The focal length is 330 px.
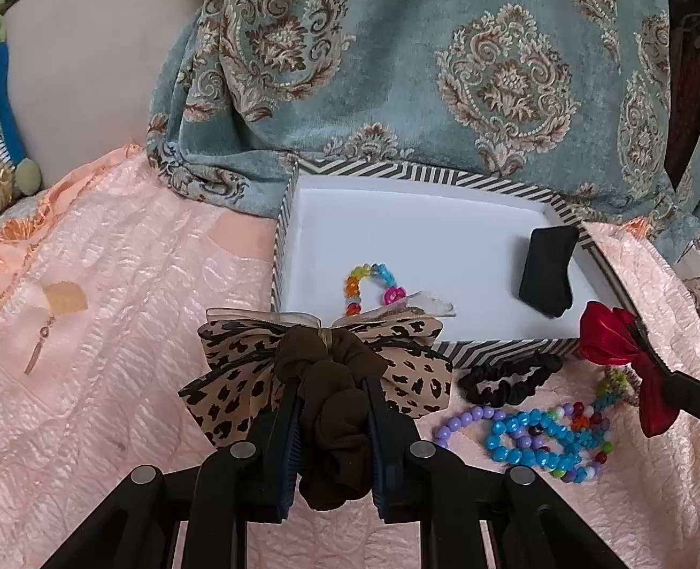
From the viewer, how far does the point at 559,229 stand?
0.938 feet

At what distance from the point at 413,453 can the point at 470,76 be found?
0.43 meters

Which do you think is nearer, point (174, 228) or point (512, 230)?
point (174, 228)

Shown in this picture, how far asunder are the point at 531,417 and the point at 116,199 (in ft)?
1.54

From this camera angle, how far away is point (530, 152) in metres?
0.38

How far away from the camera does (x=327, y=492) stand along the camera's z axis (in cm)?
8.8

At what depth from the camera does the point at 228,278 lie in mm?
251

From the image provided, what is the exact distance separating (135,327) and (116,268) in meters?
0.11

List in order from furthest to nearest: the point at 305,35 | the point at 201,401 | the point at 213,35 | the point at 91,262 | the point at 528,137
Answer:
1. the point at 528,137
2. the point at 305,35
3. the point at 213,35
4. the point at 91,262
5. the point at 201,401

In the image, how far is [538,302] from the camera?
0.25m

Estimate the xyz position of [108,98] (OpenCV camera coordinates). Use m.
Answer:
(-0.393, -0.319, 0.371)

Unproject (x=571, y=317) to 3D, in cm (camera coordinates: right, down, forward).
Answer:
(21.1, 2.9, 26.0)

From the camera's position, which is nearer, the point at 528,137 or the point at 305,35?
the point at 305,35

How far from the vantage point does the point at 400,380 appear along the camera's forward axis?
0.15 metres

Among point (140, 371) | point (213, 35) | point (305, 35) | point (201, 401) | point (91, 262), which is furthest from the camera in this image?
point (305, 35)

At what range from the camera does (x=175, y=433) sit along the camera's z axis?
150 millimetres

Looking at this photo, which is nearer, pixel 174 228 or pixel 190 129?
pixel 174 228

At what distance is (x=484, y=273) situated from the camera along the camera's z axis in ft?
0.94

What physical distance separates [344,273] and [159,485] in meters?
0.22

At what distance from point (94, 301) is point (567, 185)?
1.924 ft

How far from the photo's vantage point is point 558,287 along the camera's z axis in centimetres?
25.1

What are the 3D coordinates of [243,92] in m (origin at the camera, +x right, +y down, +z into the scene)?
(-0.120, -0.225, 0.321)
